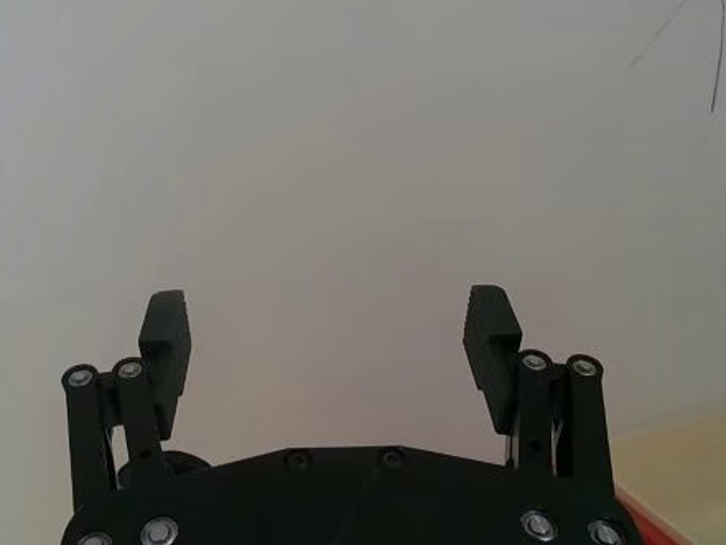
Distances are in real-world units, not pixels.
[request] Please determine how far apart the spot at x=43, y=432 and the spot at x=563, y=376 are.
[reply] Estimated: 398 millimetres.
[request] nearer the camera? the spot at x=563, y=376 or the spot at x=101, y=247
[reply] Pretty sure it's the spot at x=563, y=376.
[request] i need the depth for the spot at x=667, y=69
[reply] Approximately 493 millimetres.
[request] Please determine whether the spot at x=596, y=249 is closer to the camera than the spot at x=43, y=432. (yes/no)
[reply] no
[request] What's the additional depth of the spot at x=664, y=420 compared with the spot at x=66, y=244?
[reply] The spot at x=664, y=420 is farther by 190 millimetres.
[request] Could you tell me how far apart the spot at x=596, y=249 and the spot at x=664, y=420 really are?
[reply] About 186 millimetres.
